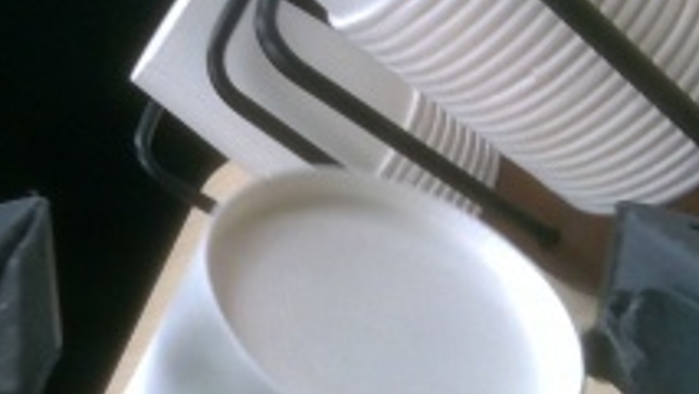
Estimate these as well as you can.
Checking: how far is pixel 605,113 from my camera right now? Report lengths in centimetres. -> 18.9
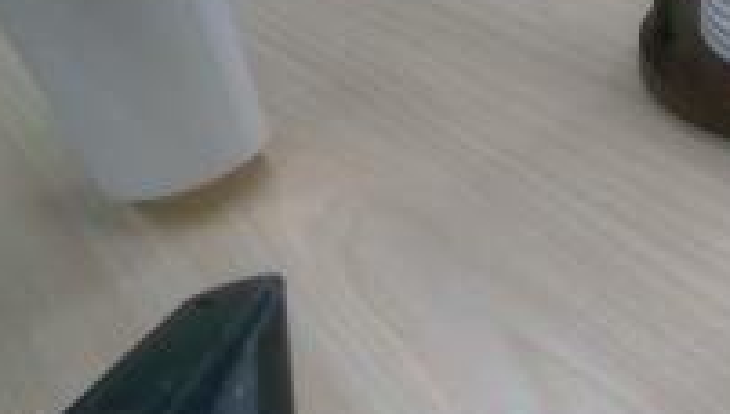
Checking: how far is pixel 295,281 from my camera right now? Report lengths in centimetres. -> 22.2
